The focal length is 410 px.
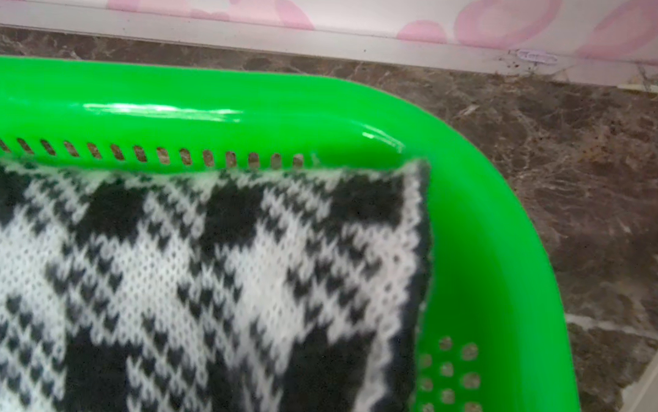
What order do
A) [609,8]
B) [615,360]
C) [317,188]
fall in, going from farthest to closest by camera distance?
[609,8] > [615,360] > [317,188]

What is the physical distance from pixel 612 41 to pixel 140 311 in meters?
0.327

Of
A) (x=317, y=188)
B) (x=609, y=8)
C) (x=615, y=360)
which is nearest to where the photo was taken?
(x=317, y=188)

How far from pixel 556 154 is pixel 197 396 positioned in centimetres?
23.0

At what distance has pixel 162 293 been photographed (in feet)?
0.388

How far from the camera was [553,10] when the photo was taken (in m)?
0.280

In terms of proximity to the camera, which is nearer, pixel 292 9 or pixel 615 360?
pixel 615 360

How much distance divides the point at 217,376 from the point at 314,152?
0.226 ft

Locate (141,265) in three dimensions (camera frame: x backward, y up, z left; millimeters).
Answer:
(-119, -17, 57)

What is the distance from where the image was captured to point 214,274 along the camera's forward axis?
0.116 m

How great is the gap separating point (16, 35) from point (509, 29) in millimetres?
315

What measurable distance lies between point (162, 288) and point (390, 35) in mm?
237

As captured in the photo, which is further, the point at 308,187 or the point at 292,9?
the point at 292,9

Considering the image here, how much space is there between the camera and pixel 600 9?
28.0 centimetres

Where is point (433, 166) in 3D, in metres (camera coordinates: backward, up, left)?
(-0.122, 0.010, -0.029)

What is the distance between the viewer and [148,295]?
4.64 inches

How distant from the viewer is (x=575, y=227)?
233 millimetres

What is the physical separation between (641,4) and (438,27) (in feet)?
0.379

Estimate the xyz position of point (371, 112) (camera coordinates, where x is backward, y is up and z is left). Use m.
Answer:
(-0.124, 0.025, -0.012)

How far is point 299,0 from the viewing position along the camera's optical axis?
0.903 feet

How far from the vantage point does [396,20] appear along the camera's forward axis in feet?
0.944

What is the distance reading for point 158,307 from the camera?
0.118m

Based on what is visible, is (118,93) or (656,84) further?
(656,84)
